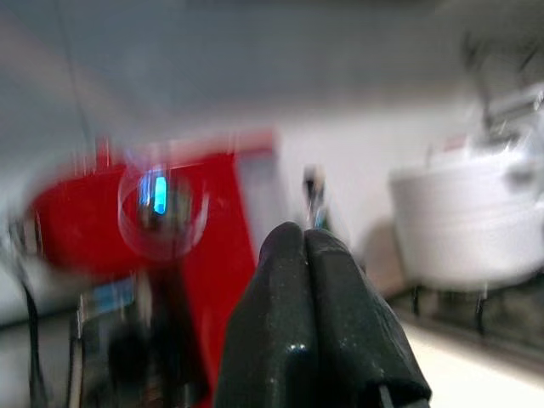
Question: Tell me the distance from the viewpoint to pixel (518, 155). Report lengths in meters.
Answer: 0.464m

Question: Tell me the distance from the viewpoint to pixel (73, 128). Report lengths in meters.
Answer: 0.472m

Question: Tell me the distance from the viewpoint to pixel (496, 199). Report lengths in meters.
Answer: 0.458m

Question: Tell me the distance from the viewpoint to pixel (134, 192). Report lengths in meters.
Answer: 0.290m

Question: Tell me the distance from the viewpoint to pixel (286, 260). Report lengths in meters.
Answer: 0.073m

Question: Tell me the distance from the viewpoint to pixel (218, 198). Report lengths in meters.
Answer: 0.325m

